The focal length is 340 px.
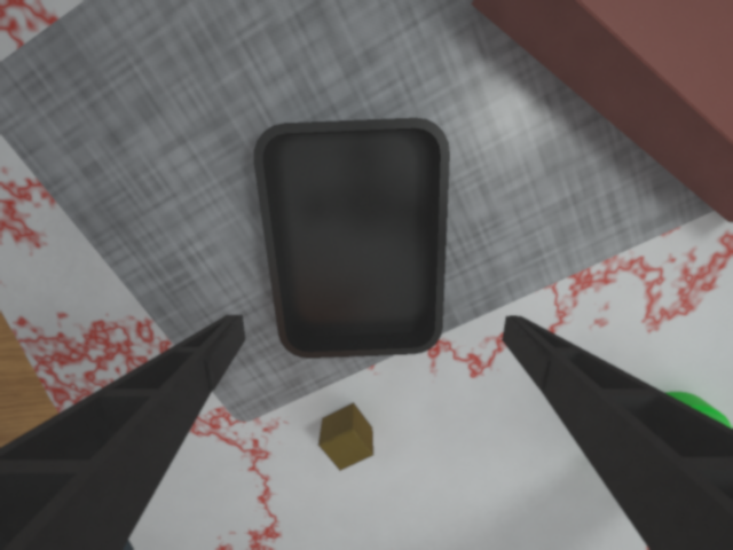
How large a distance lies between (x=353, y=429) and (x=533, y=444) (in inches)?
6.82

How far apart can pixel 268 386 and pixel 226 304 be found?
0.263 feet

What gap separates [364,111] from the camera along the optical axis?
0.218m

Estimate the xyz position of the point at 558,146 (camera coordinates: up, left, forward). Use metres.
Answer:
(0.086, -0.127, 0.226)

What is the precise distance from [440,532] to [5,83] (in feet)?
1.657

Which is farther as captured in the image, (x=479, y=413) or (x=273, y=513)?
(x=273, y=513)

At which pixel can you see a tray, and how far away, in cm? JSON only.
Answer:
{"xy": [355, 234], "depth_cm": 24.1}

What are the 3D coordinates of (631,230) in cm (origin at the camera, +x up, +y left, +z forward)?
(3.2, -19.1, 24.6)

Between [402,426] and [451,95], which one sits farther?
[402,426]

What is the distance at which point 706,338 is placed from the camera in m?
0.277

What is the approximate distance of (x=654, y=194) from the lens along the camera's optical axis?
0.779 feet

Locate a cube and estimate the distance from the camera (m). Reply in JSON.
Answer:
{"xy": [346, 437], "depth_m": 0.266}

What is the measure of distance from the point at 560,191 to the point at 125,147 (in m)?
0.294

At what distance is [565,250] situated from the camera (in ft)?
0.821

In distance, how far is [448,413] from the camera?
11.78 inches

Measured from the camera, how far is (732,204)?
0.219 meters

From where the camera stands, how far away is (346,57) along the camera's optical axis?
20.8 centimetres

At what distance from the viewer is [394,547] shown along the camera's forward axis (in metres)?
0.357

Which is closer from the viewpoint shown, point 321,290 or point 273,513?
point 321,290
